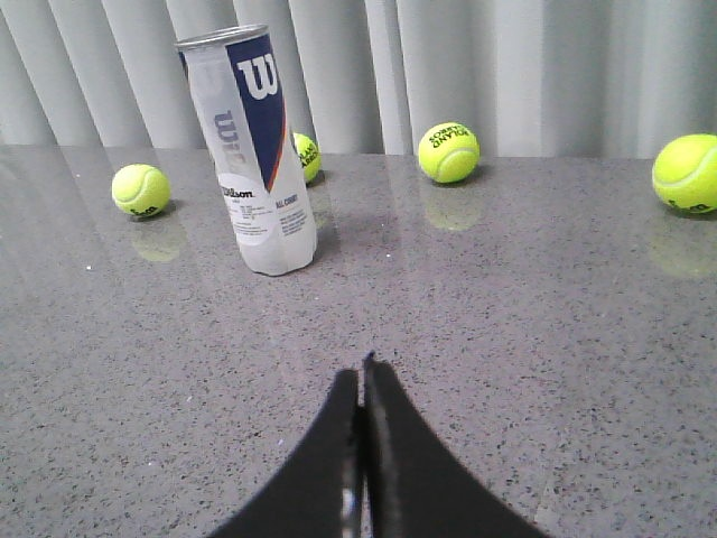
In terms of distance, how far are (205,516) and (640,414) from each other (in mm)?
238

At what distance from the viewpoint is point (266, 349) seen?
41.2 centimetres

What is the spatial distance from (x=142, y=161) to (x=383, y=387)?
94.1 centimetres

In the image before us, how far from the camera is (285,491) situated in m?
0.071

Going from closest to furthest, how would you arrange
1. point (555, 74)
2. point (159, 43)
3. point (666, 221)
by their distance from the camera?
point (666, 221) < point (555, 74) < point (159, 43)

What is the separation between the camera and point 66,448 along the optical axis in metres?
0.352

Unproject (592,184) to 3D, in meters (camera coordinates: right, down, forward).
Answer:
(0.245, -0.074, 0.573)

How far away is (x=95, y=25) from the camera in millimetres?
951

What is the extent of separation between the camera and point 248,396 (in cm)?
36.7

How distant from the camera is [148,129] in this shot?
101.1 centimetres

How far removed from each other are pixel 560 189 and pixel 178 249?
411mm

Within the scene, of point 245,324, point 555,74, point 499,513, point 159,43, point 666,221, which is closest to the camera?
point 499,513

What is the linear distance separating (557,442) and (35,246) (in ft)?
2.095

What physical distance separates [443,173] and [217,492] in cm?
41.8

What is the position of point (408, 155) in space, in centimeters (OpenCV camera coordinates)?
(7.3, -13.8, 75.4)

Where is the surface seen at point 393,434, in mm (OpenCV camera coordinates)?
(6, 27, 85)

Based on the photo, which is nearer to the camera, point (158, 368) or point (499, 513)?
point (499, 513)

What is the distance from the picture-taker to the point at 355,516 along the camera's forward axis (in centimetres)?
6.5

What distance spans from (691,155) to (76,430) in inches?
20.06

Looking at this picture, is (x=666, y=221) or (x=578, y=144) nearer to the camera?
(x=666, y=221)

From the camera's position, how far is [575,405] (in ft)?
1.033

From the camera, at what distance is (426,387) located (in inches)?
13.66

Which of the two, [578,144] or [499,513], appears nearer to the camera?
[499,513]
